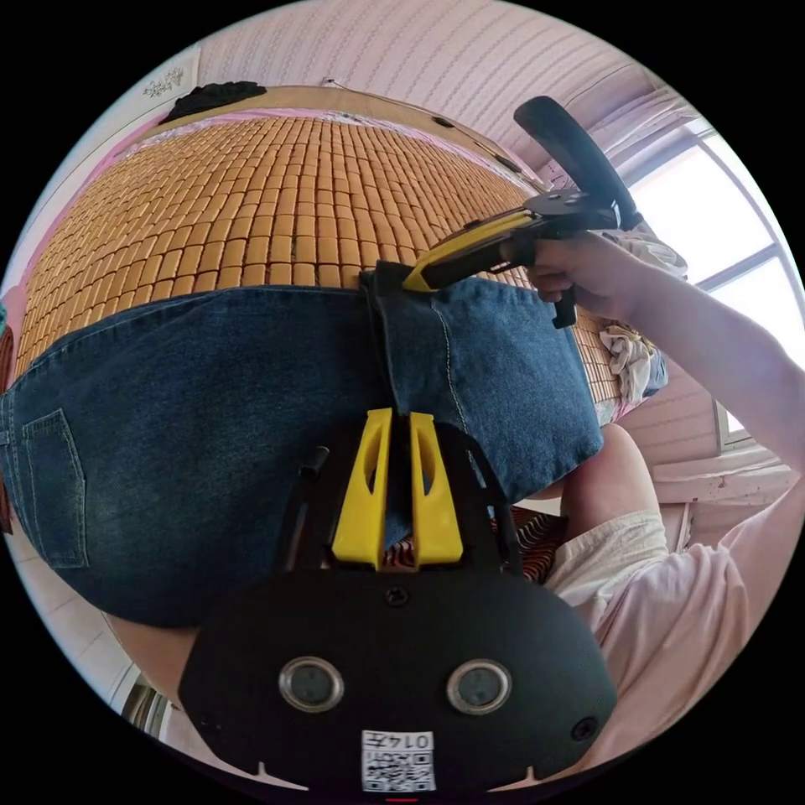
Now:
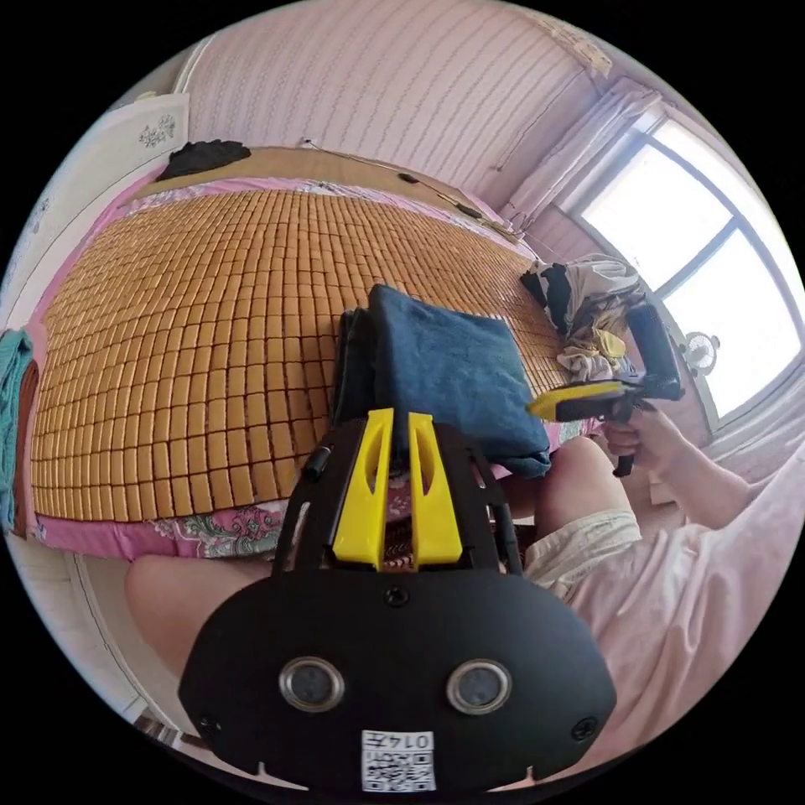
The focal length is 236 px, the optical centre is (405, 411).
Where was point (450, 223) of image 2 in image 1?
[490, 170]
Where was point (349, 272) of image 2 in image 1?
[381, 197]
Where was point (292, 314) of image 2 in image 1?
[306, 235]
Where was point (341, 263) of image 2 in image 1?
[371, 187]
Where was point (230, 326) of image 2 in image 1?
[222, 248]
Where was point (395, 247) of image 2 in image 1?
[434, 181]
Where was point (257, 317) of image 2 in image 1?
[259, 237]
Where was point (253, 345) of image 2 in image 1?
[251, 271]
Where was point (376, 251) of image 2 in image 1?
[412, 180]
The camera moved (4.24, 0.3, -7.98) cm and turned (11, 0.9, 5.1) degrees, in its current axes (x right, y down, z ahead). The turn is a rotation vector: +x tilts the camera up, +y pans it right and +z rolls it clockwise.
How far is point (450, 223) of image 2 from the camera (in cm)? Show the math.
Match in image 1: (490, 170)
Lens distortion: too large to triangulate
Depth ≈ 83.2 cm
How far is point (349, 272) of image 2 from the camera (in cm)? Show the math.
Match in image 1: (381, 197)
Lens distortion: too large to triangulate
Depth ≈ 42.9 cm
